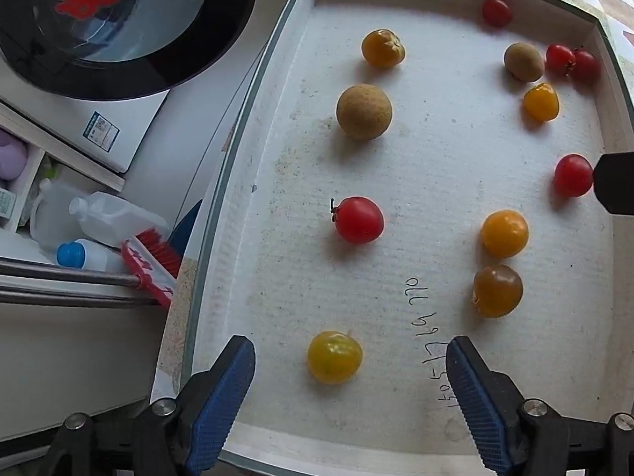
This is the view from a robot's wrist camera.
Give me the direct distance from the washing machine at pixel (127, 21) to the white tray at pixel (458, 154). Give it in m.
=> 0.77 meters
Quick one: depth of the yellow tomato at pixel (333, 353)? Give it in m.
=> 0.13 meters
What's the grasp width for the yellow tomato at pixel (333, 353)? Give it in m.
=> 0.02 meters
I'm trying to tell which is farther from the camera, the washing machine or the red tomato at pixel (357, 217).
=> the washing machine
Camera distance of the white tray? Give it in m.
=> 0.16 meters
